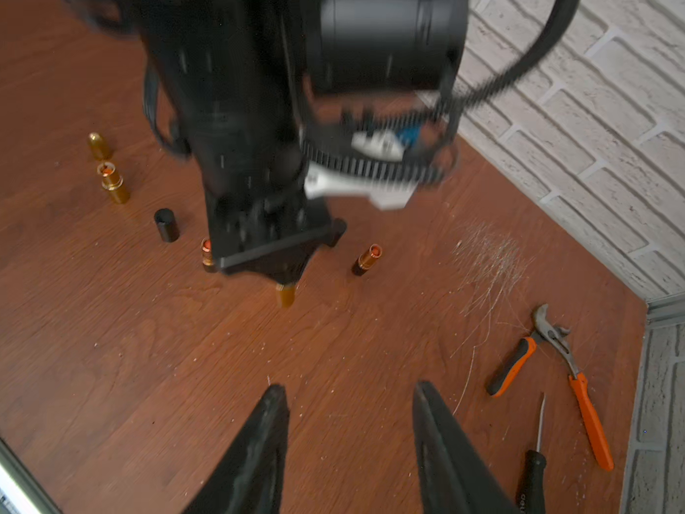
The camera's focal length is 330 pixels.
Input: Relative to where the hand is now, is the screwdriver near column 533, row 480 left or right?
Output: Right
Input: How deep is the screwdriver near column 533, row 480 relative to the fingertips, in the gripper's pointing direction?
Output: 16.4 cm
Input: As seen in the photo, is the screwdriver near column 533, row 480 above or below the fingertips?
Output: Below
